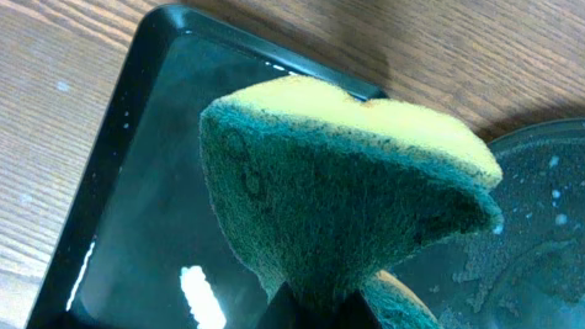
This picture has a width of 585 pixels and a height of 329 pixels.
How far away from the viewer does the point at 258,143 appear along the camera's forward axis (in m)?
0.081

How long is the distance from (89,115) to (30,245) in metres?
0.111

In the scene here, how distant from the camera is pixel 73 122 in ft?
1.027

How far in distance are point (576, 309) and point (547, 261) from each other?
52mm

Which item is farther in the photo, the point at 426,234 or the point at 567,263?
the point at 567,263

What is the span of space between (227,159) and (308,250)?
0.026 meters

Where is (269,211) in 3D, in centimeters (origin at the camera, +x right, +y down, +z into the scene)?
(-0.5, 1.0, 8.4)

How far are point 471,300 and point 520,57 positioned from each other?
8.08 inches

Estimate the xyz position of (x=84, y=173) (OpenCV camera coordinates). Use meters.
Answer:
(-0.138, 0.006, 0.274)

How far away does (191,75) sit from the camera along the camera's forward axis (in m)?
0.311

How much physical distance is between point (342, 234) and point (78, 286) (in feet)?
1.013

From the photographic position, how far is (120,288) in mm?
322

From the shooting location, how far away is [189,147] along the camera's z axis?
1.034 ft

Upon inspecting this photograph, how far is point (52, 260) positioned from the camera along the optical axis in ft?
0.917

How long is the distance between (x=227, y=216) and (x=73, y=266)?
0.268 meters

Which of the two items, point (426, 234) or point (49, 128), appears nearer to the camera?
point (426, 234)

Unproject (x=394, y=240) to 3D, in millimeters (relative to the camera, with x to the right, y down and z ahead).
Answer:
(21, 15, 80)

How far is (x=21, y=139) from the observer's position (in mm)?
313

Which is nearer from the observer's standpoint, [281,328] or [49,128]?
[281,328]

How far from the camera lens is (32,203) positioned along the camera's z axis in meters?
0.317

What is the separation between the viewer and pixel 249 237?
0.298ft
